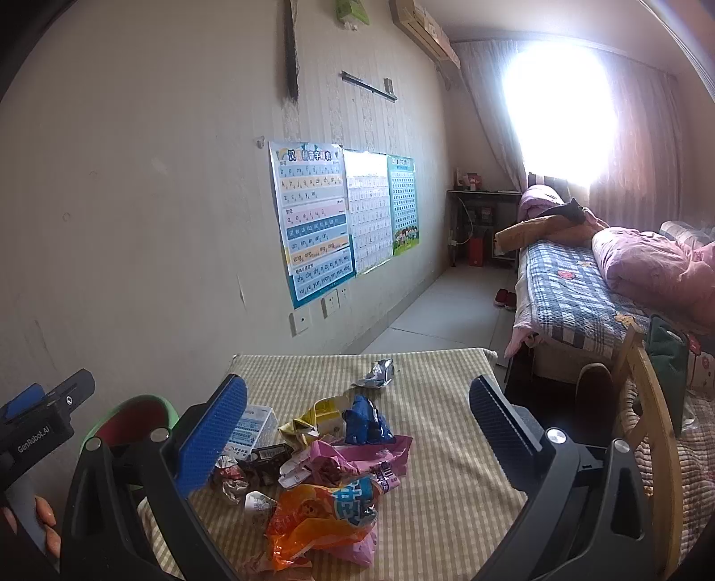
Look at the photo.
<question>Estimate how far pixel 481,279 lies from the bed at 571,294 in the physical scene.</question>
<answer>1606 mm.</answer>
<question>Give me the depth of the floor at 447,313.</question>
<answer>1684 mm.</answer>
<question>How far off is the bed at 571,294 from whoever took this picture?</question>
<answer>616 mm.</answer>
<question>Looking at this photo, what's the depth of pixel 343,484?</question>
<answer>223 mm.</answer>
